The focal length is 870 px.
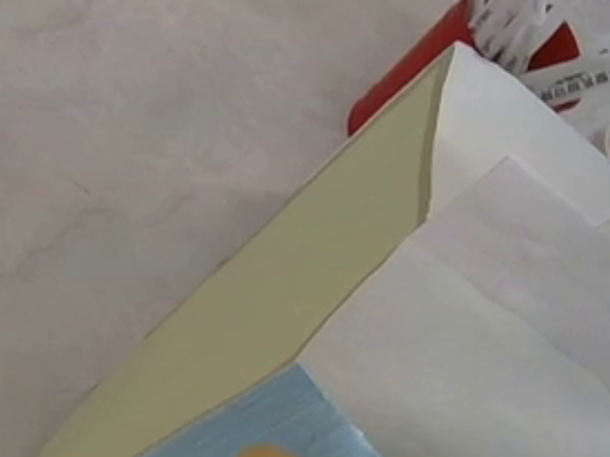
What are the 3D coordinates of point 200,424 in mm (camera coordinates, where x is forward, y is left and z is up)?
(173, 21, -40)

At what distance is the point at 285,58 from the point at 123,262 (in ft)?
0.709

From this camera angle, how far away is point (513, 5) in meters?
0.492

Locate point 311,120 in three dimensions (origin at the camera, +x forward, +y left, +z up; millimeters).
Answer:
(603, -2, 70)

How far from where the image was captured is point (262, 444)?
16.7cm

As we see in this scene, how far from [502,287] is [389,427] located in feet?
0.291

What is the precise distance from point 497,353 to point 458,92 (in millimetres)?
101

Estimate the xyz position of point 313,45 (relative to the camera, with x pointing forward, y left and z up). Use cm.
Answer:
(64.1, -0.4, 12.6)

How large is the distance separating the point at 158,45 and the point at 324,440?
1.447 ft

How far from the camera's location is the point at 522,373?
299mm

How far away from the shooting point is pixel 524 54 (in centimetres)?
51.1

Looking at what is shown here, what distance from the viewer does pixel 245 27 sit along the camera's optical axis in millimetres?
612

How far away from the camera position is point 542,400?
30.2cm

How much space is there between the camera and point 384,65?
2.208ft

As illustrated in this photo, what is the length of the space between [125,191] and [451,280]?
25.7 centimetres

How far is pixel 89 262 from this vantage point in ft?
1.499

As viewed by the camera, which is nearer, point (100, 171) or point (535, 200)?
point (535, 200)

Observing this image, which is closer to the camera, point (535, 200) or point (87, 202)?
point (535, 200)

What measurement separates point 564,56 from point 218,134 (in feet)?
0.710

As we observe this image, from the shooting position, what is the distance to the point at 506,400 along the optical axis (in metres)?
0.309
